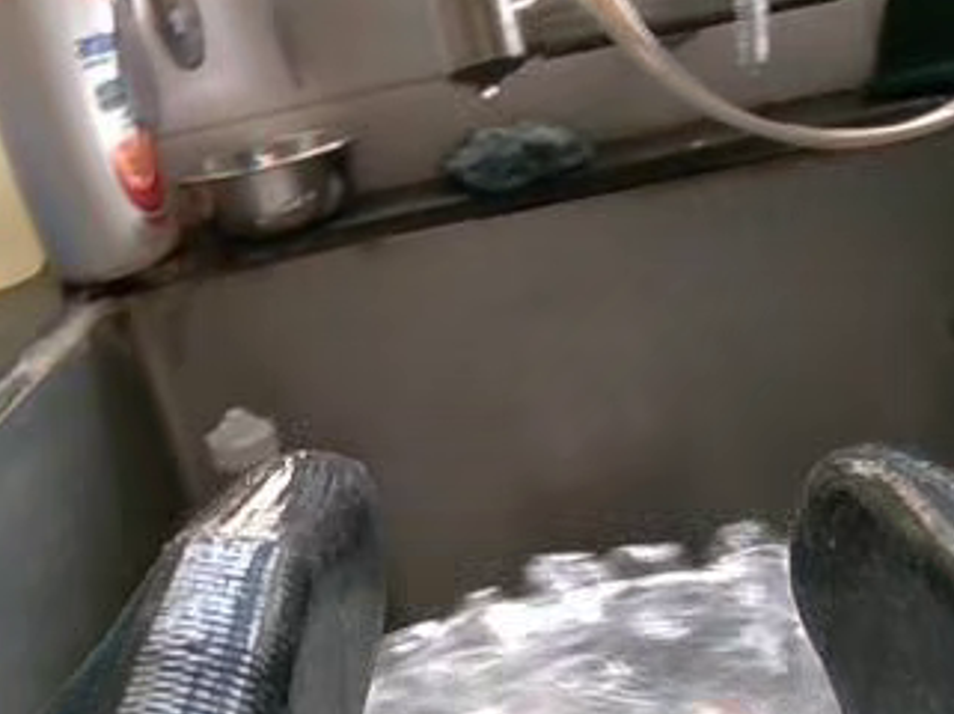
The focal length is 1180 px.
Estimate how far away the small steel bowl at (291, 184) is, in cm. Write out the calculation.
Physical span ≈ 6.5 cm
Edge pixels: (211, 208), (347, 168)
Apparent span = √((347 - 211)² + (208 - 168)²) = 142 px
Distance from the camera = focal length × physical span / apparent span = 1180 × 6.5 / 142 = 54.0 cm
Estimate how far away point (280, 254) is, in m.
0.53
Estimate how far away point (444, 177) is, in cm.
55.9
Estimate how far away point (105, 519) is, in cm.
45.9
